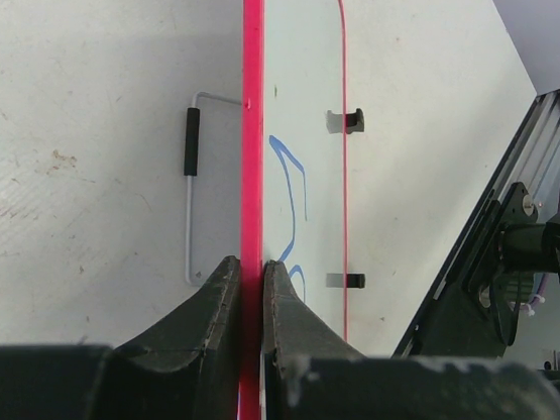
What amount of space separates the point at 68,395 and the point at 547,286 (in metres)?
0.751

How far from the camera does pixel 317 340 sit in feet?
0.263

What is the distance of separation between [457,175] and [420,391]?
55.7 cm

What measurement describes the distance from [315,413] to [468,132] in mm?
597

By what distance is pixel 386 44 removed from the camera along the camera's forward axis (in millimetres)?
484

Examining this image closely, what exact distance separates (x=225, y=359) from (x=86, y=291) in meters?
0.239

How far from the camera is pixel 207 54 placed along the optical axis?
35.5cm

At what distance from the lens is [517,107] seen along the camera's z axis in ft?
2.110

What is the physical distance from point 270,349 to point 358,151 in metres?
0.388

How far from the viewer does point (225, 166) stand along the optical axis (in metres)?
0.358

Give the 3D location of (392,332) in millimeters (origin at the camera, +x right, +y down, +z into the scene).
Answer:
(118, 129, 459)

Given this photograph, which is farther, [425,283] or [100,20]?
[425,283]

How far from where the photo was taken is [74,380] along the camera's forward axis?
0.031 meters

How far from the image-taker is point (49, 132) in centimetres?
28.4

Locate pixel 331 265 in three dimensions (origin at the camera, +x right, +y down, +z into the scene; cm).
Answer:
(4.7, 5.1, 40.2)

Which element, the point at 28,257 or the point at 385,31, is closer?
the point at 28,257

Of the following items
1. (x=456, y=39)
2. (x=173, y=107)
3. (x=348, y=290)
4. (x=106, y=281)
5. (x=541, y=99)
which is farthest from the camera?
(x=541, y=99)

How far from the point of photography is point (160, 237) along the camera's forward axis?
0.322 meters

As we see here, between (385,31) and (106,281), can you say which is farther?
(385,31)

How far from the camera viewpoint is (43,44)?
285 mm

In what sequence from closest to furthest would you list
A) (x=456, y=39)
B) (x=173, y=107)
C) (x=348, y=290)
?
(x=173, y=107), (x=348, y=290), (x=456, y=39)

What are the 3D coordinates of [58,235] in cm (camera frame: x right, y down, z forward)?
(-14.6, 1.7, 28.2)

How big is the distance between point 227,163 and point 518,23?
0.562m
